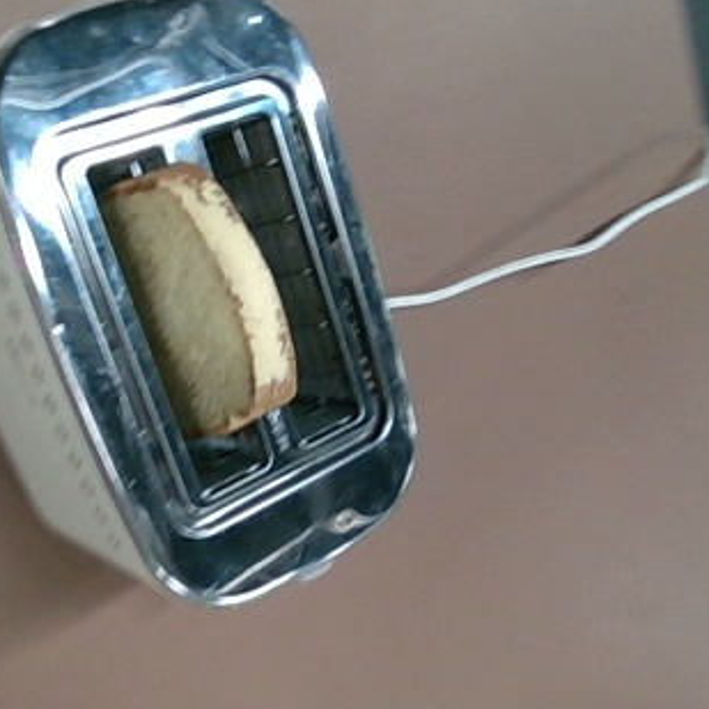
Physically, the bread is about 10.0cm in length.
The distance between the camera and the bread comes out to 33.9cm.
